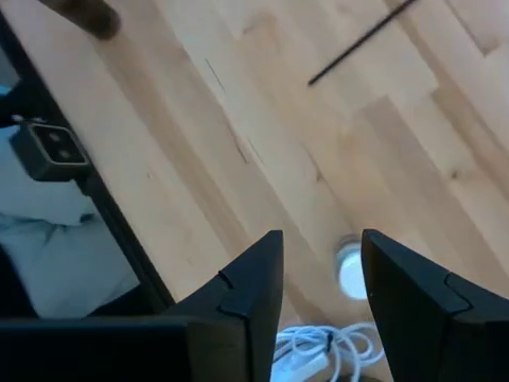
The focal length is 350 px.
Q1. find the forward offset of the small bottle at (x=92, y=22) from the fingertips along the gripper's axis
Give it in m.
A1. approx. 0.251 metres

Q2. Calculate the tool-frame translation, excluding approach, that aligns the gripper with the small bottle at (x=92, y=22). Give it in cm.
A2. left by 19.9 centimetres / up by 8.7 centimetres

